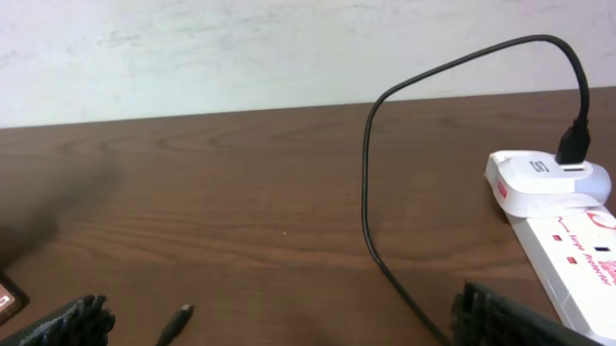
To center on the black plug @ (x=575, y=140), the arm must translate right.
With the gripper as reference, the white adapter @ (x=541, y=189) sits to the right.
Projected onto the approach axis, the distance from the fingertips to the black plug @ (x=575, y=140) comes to 18.2 cm.
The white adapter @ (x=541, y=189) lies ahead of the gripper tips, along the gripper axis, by 16.9 cm.
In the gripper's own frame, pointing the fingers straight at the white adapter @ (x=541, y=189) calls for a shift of 20.2 cm right and 3.5 cm down.
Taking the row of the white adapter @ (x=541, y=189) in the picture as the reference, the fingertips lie below it.
